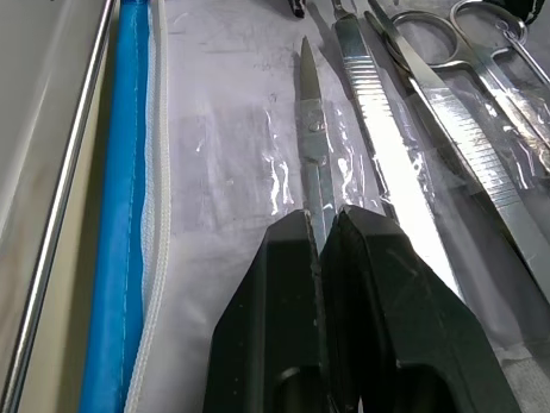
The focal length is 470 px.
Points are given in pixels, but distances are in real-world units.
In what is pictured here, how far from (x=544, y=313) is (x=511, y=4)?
10.5 cm

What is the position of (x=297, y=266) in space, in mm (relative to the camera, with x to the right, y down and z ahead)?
(3, 9, 73)

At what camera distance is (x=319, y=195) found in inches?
4.37

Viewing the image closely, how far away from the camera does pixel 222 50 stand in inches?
5.60

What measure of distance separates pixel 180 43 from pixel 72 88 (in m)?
0.037

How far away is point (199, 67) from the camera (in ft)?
0.452

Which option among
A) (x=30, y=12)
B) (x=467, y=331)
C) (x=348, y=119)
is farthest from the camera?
(x=30, y=12)

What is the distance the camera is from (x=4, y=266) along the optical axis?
114 millimetres

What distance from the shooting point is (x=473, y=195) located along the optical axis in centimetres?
11.4

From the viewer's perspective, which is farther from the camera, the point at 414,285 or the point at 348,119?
the point at 348,119

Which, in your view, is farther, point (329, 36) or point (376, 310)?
point (329, 36)

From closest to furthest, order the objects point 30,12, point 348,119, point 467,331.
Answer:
point 467,331 < point 348,119 < point 30,12

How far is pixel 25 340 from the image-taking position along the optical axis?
0.344ft

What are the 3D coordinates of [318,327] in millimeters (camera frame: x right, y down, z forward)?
(6, 16, 63)

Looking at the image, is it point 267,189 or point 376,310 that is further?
point 267,189

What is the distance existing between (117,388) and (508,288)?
84mm

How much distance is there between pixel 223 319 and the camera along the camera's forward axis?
0.220 ft

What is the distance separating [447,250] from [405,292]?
0.145ft

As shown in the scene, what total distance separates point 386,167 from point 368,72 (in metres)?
0.035

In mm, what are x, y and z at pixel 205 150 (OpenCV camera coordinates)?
(-18, -14, 120)

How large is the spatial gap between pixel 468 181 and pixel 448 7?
0.242ft

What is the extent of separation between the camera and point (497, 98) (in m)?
0.130

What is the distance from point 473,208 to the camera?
11.2 centimetres
